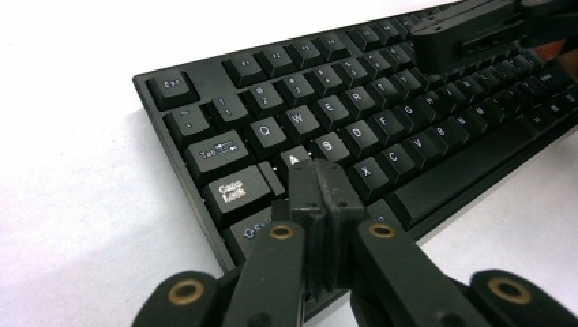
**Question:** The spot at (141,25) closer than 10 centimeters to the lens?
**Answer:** No.

